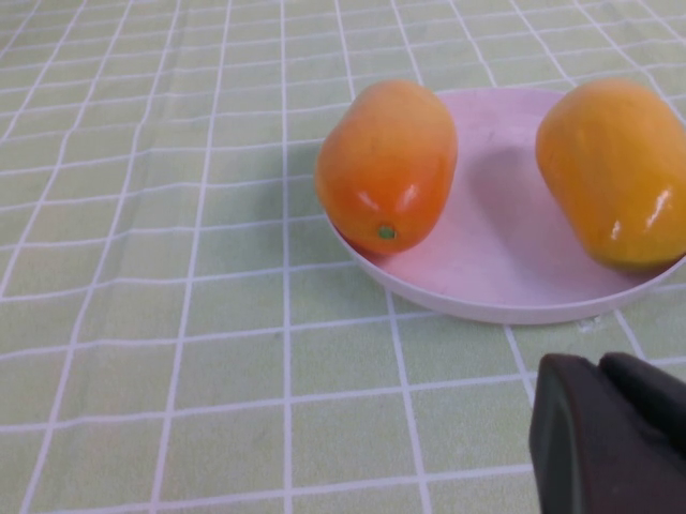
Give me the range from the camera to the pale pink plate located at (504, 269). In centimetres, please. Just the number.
30.7

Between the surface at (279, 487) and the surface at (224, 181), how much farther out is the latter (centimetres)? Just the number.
14.9

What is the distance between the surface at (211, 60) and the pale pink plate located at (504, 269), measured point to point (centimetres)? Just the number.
31.7

